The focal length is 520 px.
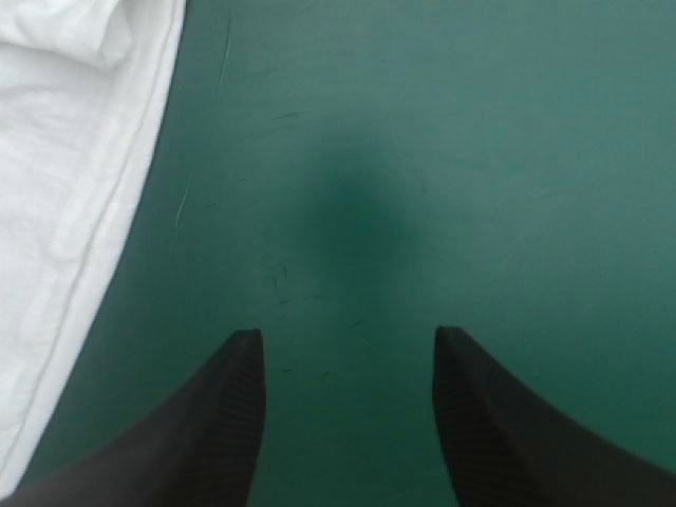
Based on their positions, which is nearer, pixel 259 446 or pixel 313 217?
pixel 259 446

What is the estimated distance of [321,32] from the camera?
23.6cm

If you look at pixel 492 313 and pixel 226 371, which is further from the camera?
pixel 492 313

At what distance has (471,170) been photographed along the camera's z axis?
24.3 cm

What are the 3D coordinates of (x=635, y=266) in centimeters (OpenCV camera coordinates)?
(14.1, 1.8, 24.8)

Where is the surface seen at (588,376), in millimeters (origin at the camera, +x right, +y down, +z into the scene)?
(123, 72, 256)

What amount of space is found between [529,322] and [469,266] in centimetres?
4.0

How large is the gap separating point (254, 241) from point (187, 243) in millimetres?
32

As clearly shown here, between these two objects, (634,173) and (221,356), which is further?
(634,173)

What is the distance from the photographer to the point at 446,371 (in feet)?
0.349

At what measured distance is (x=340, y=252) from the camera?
0.249m

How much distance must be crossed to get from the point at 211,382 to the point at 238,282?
160 millimetres

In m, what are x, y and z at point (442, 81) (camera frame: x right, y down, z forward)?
(0.048, -0.067, 0.238)

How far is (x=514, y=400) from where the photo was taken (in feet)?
0.280

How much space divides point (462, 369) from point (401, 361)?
6.48 inches

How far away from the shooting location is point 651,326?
25.2 centimetres

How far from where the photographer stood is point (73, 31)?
232 mm

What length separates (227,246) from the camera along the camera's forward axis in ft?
0.816

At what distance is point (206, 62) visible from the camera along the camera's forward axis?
0.237 m

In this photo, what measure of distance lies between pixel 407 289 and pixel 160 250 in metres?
0.120
